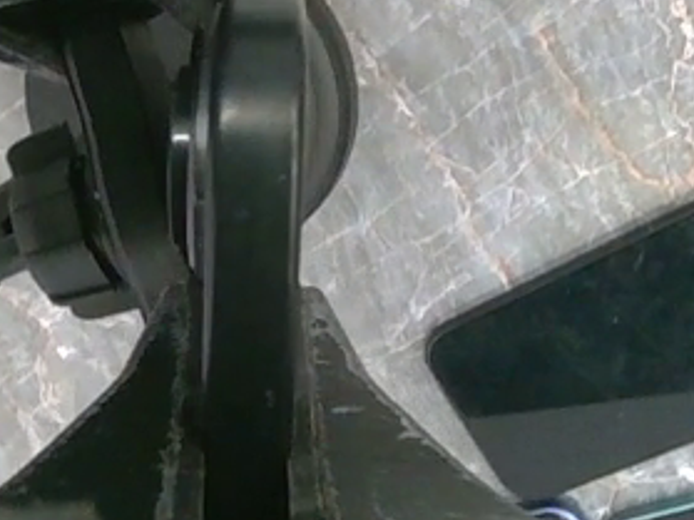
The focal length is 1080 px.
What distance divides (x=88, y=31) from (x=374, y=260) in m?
0.211

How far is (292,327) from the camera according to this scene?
86 mm

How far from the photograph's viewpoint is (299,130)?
3.18 inches

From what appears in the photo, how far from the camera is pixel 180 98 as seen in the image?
154 millimetres

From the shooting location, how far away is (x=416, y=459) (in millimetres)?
87

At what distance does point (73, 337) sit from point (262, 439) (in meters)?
0.328

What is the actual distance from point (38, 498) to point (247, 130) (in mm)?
31

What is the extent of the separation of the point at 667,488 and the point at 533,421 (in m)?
0.053

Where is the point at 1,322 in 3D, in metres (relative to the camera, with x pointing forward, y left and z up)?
(0.407, 0.133, -0.024)

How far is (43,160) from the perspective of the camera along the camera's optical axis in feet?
0.581

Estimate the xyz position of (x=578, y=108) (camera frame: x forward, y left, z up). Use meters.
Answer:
(0.337, -0.071, 0.048)

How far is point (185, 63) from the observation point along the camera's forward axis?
169mm

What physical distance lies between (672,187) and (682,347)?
0.051 m

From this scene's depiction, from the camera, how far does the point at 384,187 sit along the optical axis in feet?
1.176

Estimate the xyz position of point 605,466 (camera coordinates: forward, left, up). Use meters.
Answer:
(0.374, -0.085, -0.068)

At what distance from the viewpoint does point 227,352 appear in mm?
86

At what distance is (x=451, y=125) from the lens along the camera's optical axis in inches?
13.63
